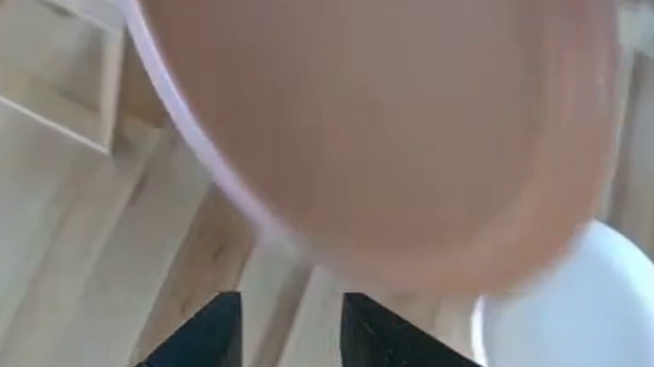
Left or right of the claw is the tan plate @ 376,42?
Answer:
right
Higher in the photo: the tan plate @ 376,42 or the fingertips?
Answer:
the tan plate @ 376,42
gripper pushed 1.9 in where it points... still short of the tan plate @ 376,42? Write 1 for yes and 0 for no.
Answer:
1
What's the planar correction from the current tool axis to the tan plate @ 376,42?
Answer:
right: 1.2 in, up: 1.9 in
